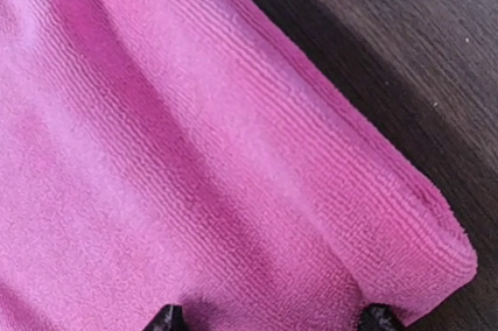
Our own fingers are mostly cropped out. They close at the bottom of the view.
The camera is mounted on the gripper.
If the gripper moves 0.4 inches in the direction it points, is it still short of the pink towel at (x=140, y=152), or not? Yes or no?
yes
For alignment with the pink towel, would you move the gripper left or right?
Left, no doubt.
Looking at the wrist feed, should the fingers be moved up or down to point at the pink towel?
Up, in the camera frame.
